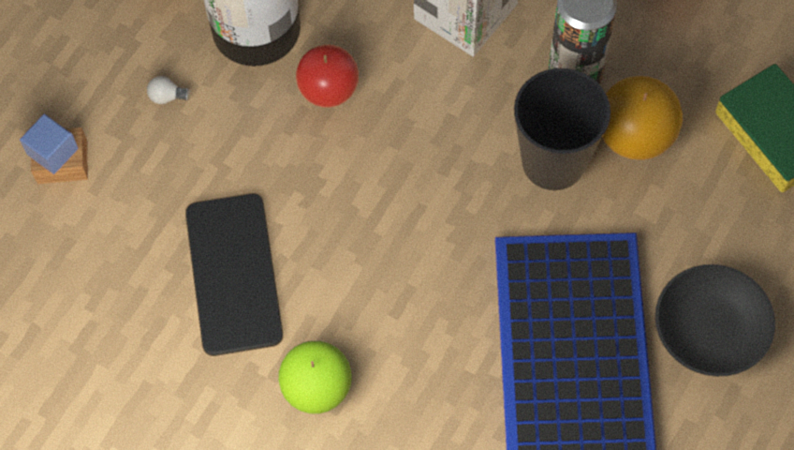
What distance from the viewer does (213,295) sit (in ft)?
4.966

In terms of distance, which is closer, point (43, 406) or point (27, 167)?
point (43, 406)

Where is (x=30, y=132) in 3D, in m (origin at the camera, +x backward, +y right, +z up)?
(-1.523, -0.336, 0.084)

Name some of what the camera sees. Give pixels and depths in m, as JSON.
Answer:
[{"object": "cup", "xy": [559, 124], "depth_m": 1.563}, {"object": "phone", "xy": [233, 275], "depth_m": 1.521}]

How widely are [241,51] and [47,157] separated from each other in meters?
0.215

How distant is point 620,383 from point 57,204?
0.548m

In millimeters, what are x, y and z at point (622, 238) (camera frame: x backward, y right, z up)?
(-1524, 206, -12)

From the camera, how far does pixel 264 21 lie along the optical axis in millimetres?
1546

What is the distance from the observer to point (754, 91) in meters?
1.564

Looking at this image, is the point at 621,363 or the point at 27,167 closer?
the point at 621,363

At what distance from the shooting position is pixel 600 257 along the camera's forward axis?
4.967ft

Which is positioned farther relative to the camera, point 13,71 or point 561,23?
point 13,71

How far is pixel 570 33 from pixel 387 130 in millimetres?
207

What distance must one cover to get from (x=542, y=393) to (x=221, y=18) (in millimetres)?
456

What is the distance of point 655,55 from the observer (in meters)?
1.616

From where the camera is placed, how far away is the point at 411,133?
1586mm

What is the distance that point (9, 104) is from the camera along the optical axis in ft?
5.267

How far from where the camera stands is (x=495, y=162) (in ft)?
5.158
